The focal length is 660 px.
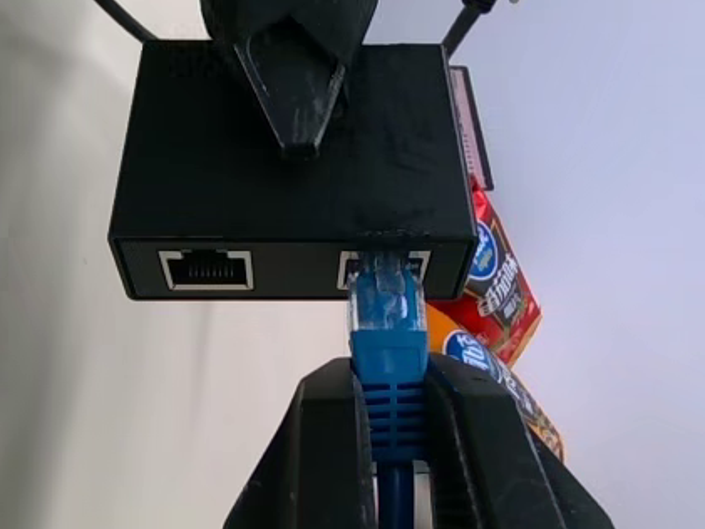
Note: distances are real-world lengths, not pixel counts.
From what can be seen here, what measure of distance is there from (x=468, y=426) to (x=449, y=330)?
430 mm

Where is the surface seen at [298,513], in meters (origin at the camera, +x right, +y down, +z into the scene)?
(-0.005, 0.024, 0.062)

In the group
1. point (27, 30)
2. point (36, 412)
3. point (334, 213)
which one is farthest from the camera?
point (27, 30)

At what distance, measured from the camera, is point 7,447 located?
0.17 meters

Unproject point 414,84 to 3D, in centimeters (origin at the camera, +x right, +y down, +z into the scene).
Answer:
(1.1, -3.3, 12.5)

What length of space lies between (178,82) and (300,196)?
0.107 feet

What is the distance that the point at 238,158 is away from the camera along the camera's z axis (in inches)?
4.41

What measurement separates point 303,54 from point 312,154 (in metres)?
0.02

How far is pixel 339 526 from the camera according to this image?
0.06 meters

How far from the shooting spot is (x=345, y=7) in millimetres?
115

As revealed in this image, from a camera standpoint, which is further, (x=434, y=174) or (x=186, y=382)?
(x=186, y=382)

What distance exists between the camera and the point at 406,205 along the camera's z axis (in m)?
0.11

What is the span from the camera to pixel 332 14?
0.11m

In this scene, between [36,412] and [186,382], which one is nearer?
[36,412]

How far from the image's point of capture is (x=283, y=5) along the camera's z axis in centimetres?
11.6

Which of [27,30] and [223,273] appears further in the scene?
[27,30]

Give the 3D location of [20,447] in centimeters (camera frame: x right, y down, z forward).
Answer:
(-8.9, 4.9, 17.0)

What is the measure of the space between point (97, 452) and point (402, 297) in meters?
0.14

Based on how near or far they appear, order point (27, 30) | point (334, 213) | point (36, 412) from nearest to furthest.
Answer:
point (334, 213) < point (36, 412) < point (27, 30)

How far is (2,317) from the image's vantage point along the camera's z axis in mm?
180

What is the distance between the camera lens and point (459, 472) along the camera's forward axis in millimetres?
69

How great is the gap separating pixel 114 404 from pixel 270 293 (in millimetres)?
123
